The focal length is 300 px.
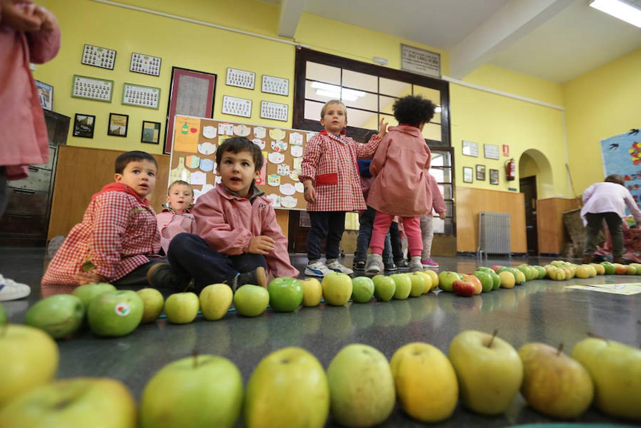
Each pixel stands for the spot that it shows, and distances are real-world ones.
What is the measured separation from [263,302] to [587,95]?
984cm

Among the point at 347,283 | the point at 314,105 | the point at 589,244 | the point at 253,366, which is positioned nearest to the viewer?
the point at 253,366

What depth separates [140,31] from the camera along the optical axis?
15.7 feet

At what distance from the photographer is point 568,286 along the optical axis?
82.4 inches

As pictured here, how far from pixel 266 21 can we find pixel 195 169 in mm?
3098

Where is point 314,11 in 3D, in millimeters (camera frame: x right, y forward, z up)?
(-112, 5664, 3822)

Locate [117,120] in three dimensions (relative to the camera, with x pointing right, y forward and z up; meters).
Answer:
(-3.11, 4.60, 1.44)

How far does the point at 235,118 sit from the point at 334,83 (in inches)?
83.7

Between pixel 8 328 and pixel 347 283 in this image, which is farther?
pixel 347 283

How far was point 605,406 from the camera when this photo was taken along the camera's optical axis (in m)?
0.53

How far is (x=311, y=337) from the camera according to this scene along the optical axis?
904mm

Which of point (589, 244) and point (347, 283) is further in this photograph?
point (589, 244)

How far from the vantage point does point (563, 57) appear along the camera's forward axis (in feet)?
22.5

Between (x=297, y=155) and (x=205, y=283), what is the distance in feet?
12.3

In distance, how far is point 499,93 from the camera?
7.27 m

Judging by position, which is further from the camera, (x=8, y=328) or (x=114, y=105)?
(x=114, y=105)

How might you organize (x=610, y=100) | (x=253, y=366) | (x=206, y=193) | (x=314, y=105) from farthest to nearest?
(x=610, y=100) → (x=314, y=105) → (x=206, y=193) → (x=253, y=366)

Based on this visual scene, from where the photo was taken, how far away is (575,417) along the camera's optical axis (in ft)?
1.73

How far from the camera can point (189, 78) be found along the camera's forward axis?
194 inches

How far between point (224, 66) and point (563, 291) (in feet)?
17.9

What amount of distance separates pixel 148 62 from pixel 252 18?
1.95 m

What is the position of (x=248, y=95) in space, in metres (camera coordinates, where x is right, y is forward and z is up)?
(-1.26, 5.21, 2.06)

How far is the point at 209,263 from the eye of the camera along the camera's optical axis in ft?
4.71
